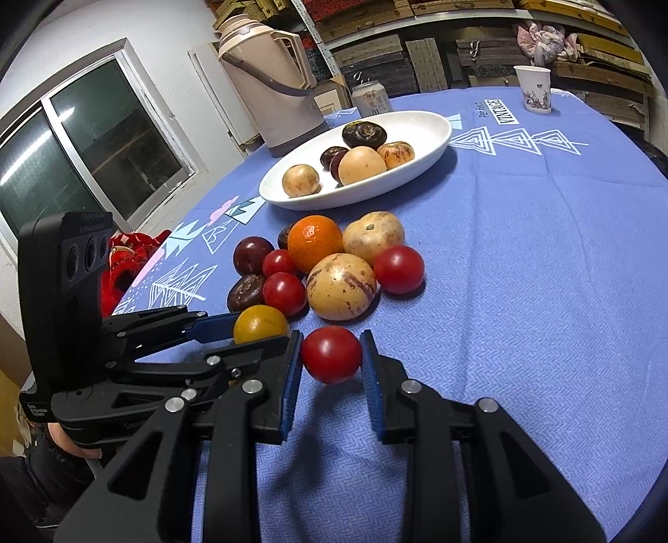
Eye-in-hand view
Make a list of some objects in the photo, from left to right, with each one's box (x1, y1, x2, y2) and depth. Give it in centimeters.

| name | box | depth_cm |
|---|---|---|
| red cloth | [101, 230, 171, 317] | 67.9 |
| beige thermos jug | [218, 15, 329, 157] | 39.1 |
| yellow speckled round fruit | [233, 305, 291, 344] | 14.8 |
| brown chestnut | [233, 236, 274, 276] | 21.5 |
| white oval plate | [259, 111, 452, 211] | 28.0 |
| brown chestnut | [277, 223, 295, 250] | 22.6 |
| orange fruit | [288, 215, 344, 274] | 17.4 |
| brown chestnut | [320, 146, 348, 171] | 31.4 |
| brown chestnut | [330, 150, 348, 183] | 25.6 |
| metal beverage can | [352, 80, 393, 118] | 37.8 |

